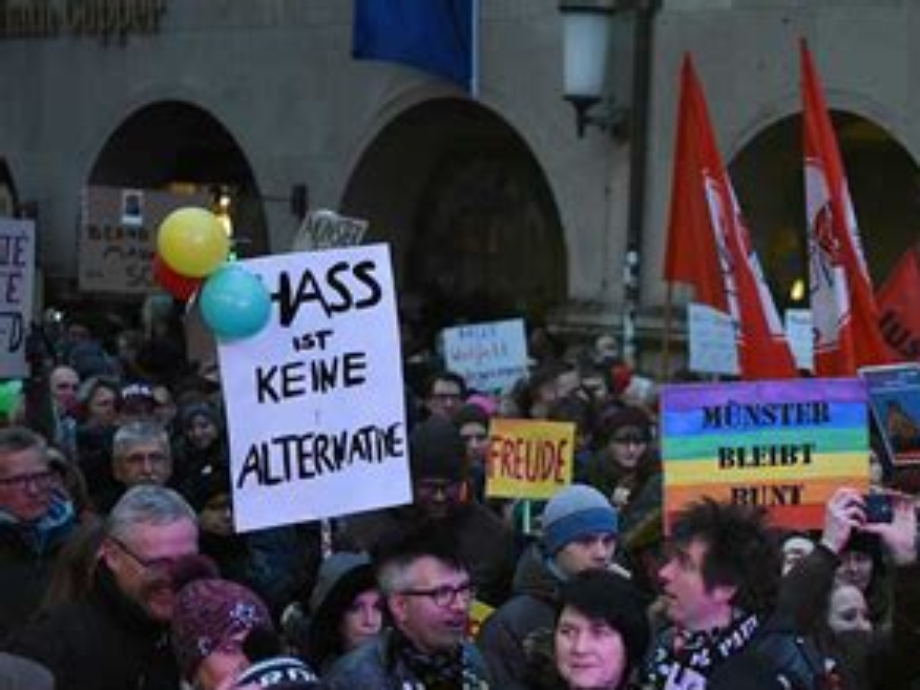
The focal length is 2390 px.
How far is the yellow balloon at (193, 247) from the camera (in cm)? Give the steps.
Edge pixels: (155, 242), (231, 242)
Actual span ≈ 25.3 cm
Span in the image = 231 − 155 = 76 px
Distance = focal length × actual span ÷ span in the image = 2390 × 25.3 ÷ 76 = 795.6 cm
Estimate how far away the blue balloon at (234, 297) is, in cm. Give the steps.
Edge pixels: (233, 261), (233, 341)
Actual span ≈ 22.3 cm
Span in the image = 341 − 261 = 80 px
Distance = focal length × actual span ÷ span in the image = 2390 × 22.3 ÷ 80 = 666.2 cm
